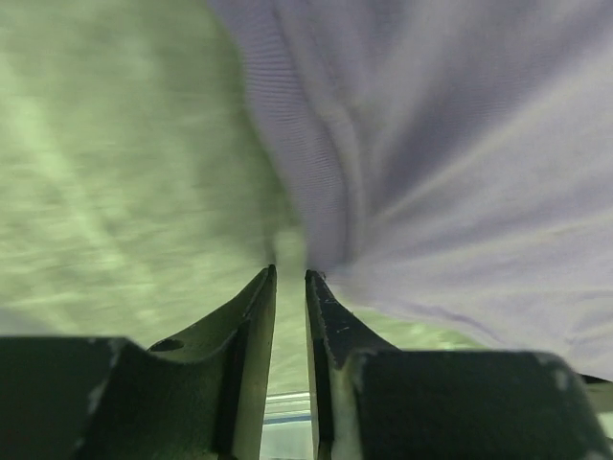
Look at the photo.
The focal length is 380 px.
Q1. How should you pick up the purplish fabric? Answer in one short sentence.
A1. Pinch its edge gently between your fingers and lift slowly, without catching the surface underneath.

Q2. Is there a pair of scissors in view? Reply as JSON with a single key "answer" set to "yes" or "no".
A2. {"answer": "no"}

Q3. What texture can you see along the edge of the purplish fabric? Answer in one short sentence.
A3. The edge has a band of fine ribbing.

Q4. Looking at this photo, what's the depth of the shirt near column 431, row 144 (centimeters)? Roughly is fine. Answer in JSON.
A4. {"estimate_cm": 11}

